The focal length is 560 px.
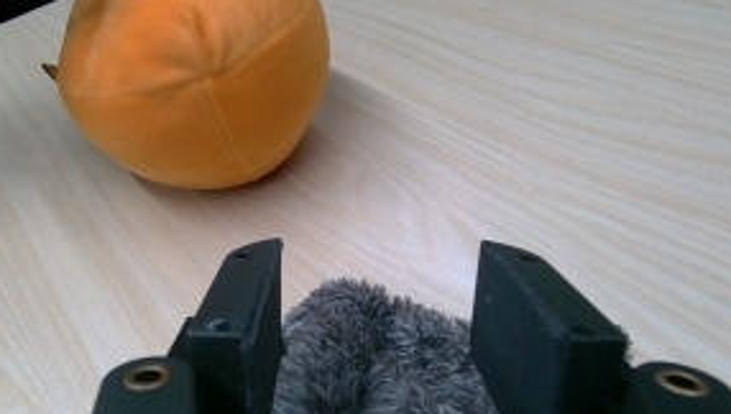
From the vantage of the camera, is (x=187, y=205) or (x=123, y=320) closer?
(x=123, y=320)

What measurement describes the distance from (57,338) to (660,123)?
0.284m

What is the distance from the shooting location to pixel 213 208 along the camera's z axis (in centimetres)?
26.9

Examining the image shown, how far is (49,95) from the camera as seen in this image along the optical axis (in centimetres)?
39.7

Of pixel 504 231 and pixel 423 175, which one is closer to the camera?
pixel 504 231

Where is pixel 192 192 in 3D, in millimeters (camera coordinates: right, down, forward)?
(-89, -7, 281)

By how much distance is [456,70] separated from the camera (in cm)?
33.3

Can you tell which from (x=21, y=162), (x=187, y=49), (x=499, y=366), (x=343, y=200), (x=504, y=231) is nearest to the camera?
(x=499, y=366)

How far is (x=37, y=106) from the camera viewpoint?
0.386 meters

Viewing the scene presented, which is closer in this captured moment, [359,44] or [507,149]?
[507,149]

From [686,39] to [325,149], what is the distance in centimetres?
20.6

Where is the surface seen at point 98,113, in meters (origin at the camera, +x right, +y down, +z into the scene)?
(-0.109, -0.038, 0.222)

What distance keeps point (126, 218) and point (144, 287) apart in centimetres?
5.4

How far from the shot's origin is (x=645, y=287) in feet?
0.659

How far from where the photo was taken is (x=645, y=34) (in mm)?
332

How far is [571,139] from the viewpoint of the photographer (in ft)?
0.884

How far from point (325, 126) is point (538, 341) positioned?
245 millimetres

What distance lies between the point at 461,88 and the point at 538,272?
24.3cm

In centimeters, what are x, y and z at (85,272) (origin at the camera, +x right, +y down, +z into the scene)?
(-13.0, 3.0, 24.7)

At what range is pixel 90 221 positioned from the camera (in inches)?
10.87

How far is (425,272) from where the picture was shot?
0.720ft

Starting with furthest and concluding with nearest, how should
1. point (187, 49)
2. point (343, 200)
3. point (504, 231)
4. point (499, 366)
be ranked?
1. point (343, 200)
2. point (504, 231)
3. point (187, 49)
4. point (499, 366)
